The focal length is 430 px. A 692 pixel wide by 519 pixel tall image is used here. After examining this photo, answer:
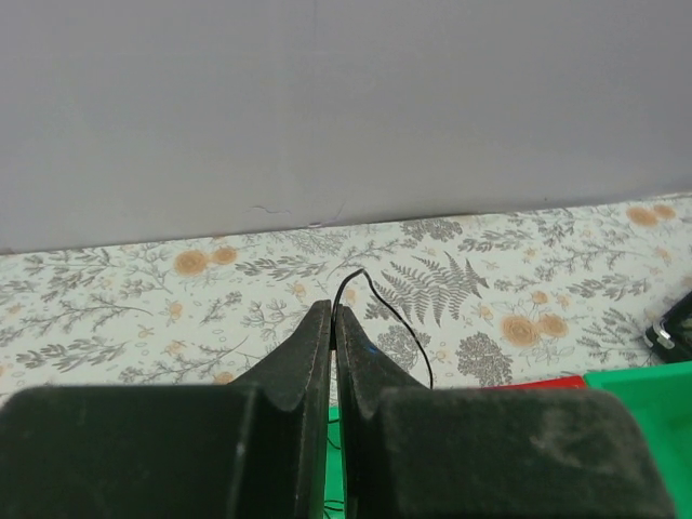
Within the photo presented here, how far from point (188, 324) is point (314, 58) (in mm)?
296

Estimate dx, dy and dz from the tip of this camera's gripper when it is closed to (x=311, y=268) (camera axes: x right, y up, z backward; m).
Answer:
(-0.029, 0.012, -0.360)

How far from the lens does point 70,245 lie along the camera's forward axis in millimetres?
515

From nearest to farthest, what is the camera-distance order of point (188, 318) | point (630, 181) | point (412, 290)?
point (188, 318), point (412, 290), point (630, 181)

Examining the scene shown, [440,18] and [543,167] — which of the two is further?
[543,167]

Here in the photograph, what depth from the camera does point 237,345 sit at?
443mm

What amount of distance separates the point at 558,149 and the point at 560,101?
7.4 cm

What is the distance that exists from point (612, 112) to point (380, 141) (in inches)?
10.87

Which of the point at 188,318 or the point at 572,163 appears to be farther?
the point at 572,163

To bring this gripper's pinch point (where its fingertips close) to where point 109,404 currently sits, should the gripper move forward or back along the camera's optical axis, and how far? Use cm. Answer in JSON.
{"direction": "back", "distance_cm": 11.6}

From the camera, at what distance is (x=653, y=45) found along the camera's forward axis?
1.393 feet

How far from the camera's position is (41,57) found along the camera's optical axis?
1.120 ft

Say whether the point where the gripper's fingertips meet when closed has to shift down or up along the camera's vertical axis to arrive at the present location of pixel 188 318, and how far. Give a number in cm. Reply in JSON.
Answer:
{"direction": "down", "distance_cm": 4.2}

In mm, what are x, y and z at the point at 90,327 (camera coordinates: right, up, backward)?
(-265, -68, -451)

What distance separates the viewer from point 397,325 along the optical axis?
1.524 feet

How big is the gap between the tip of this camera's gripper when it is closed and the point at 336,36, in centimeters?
30.2

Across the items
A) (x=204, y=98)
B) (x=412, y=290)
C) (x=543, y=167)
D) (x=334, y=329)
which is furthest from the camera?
(x=543, y=167)

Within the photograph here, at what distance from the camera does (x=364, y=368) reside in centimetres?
8.8

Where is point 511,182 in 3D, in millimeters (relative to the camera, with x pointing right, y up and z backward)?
(226, 105, -548)

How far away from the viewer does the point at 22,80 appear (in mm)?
353

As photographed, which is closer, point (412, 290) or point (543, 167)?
point (412, 290)

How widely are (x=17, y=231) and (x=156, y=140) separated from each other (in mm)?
220

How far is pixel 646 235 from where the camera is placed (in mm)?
565

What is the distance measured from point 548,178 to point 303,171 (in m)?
0.325

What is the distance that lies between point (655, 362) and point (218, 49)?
1.742 feet

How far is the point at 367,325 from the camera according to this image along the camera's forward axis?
463 mm

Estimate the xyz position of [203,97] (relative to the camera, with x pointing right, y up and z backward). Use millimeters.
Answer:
(-123, 153, -389)
